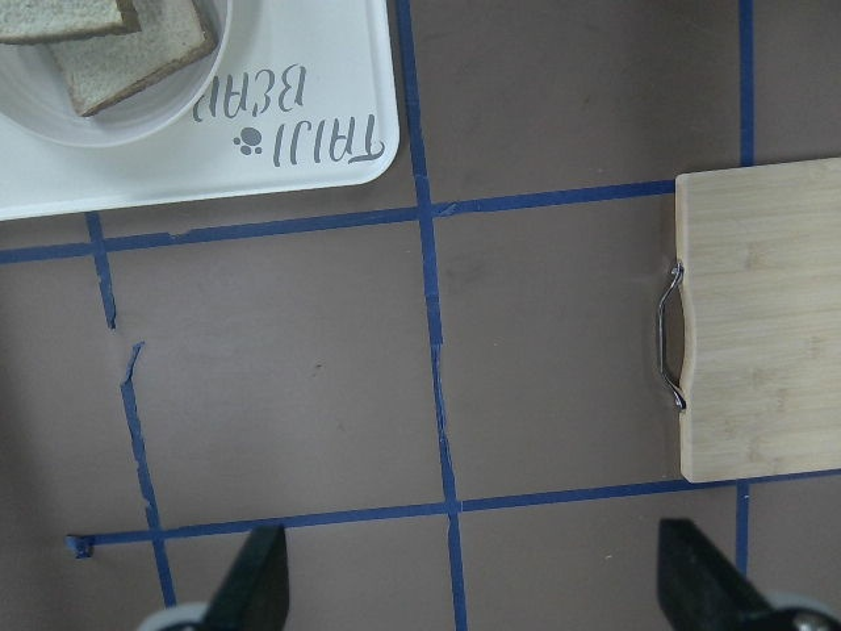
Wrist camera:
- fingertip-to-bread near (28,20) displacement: 0.27 m left; 0.22 m up; 0.25 m forward
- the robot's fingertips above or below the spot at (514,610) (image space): above
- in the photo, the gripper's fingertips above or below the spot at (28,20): below
